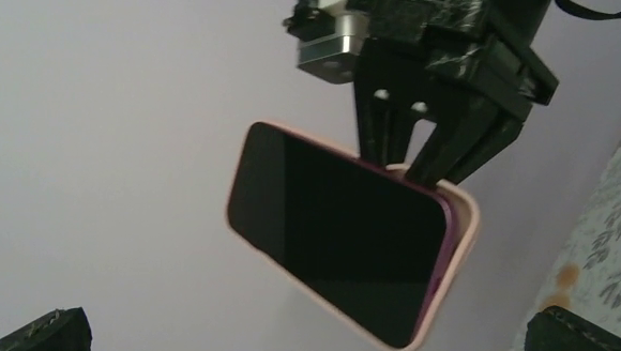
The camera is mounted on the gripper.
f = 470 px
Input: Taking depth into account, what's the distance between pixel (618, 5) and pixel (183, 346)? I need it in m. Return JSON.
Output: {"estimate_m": 0.632}
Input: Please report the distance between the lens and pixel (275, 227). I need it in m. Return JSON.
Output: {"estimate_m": 0.255}
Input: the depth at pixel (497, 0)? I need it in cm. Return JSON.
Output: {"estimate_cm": 18.4}
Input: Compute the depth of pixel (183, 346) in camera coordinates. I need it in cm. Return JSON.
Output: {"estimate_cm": 45.5}
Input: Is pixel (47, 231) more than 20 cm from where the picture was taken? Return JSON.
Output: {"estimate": true}
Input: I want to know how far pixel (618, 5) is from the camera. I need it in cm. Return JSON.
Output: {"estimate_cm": 56.3}
